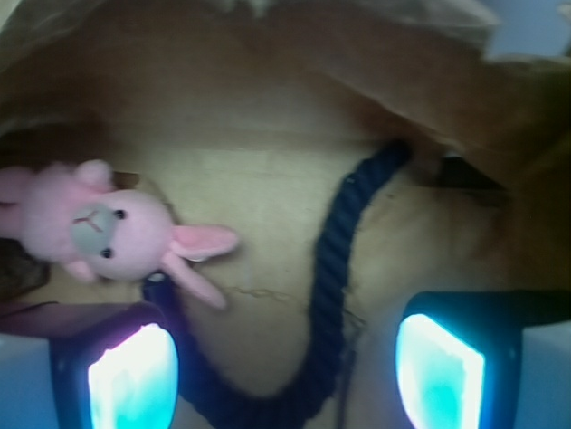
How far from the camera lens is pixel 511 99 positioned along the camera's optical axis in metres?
0.086

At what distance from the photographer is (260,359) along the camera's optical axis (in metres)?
0.147

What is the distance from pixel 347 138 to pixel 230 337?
11.6 cm

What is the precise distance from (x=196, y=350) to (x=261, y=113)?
11.9cm

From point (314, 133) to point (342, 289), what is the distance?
0.077 metres

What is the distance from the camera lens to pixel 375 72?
104 mm

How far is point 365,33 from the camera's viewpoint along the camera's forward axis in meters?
0.090

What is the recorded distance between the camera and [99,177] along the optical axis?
113 mm

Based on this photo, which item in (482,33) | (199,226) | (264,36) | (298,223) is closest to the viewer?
(482,33)

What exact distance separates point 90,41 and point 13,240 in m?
0.091

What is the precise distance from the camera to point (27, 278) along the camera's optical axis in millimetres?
123

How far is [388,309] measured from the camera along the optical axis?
0.155 meters

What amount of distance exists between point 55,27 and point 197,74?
0.212 feet

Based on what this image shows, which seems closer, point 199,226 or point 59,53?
point 59,53

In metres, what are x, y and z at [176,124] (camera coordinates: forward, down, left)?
(0.141, -0.044, 0.052)

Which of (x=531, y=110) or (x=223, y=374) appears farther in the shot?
(x=223, y=374)

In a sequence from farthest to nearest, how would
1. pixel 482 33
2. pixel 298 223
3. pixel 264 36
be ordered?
pixel 298 223 > pixel 264 36 > pixel 482 33

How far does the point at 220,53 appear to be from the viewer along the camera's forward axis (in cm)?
11.4

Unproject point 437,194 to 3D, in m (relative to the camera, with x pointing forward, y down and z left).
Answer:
(0.157, -0.011, -0.080)

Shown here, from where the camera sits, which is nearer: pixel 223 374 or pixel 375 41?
pixel 375 41

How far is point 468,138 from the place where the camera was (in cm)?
10.6

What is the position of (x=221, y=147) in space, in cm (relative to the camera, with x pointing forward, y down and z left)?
(14.8, -3.4, 3.2)
